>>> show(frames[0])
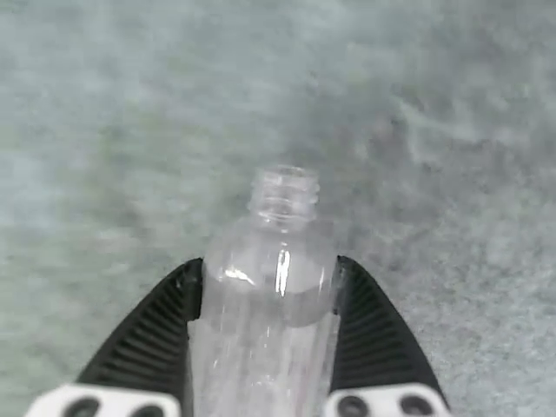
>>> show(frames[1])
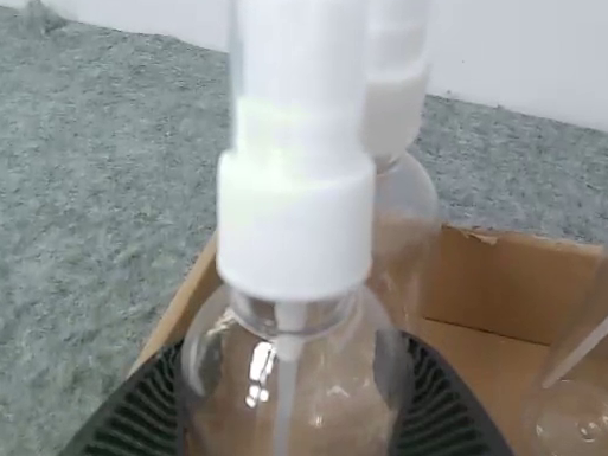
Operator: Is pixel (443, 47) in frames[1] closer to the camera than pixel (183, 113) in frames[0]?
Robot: no
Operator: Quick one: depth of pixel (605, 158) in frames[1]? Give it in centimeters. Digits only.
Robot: 27.4
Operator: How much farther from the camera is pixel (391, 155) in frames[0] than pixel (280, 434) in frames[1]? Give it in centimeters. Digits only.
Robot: 4.7
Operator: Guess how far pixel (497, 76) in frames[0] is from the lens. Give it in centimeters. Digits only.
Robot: 12.8
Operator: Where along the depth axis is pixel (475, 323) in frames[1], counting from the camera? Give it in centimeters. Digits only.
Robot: 19.7
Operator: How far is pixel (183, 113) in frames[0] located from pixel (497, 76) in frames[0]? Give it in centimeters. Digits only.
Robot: 10.3
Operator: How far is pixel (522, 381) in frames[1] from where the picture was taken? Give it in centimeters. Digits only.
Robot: 18.4
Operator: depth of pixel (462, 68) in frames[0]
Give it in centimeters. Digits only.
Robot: 12.7
